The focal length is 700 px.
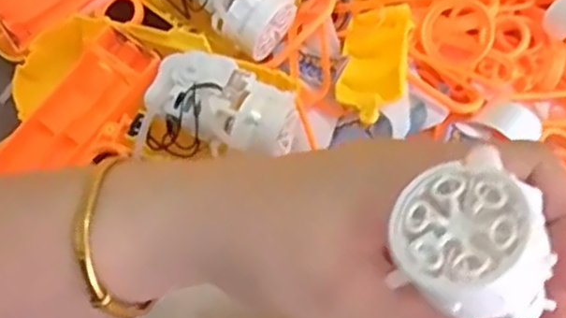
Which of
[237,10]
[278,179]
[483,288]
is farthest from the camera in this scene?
[237,10]

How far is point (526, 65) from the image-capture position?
1.120 ft

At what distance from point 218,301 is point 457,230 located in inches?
6.14

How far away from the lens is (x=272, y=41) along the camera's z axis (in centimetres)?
34.8

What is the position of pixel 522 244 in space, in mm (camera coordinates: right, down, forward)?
(54, 19, 160)

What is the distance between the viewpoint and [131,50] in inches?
13.06

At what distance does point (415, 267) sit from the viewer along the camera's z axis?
0.554 feet

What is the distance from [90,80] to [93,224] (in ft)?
0.404

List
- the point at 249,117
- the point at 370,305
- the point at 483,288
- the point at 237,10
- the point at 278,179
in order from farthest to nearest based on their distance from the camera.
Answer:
the point at 237,10
the point at 249,117
the point at 278,179
the point at 370,305
the point at 483,288

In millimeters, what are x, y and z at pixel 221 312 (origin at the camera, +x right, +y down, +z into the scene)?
(-27, 66, 302)

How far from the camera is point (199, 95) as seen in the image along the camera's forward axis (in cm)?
30.5

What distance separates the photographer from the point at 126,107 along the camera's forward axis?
0.320 m

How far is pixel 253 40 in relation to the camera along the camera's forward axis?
33.1 centimetres

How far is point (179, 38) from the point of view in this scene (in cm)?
33.0

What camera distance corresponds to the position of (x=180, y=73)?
1.019 feet

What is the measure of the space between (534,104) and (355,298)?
0.607ft

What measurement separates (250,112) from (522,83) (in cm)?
13.8

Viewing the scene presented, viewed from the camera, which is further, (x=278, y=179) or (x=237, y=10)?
(x=237, y=10)

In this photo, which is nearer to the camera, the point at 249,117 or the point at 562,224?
the point at 562,224

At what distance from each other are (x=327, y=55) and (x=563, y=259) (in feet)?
0.563

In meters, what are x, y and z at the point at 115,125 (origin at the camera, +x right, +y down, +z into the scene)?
(-0.076, -0.015, 0.313)

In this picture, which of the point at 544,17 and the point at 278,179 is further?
the point at 544,17

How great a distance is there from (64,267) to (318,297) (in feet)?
0.271
